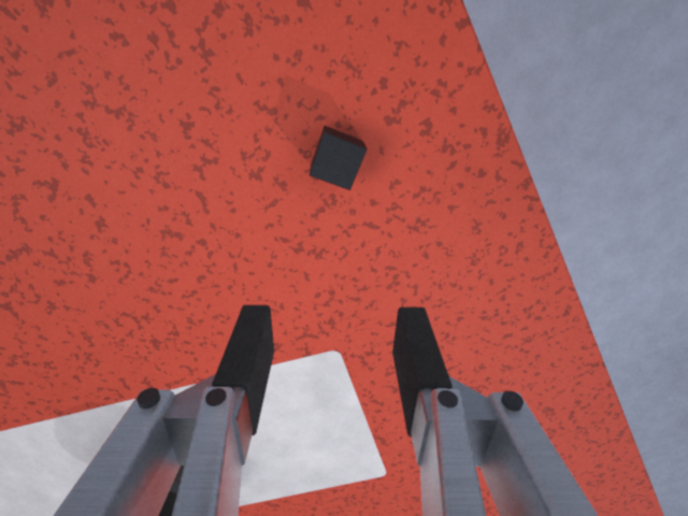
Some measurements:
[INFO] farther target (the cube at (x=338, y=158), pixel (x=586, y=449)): pixel (x=586, y=449)
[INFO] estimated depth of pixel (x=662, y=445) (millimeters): 1841
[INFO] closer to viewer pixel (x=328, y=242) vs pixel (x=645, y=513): pixel (x=328, y=242)
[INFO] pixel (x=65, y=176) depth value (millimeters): 232
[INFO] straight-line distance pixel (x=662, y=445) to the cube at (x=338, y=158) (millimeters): 2564
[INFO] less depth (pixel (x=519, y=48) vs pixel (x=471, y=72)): pixel (x=471, y=72)
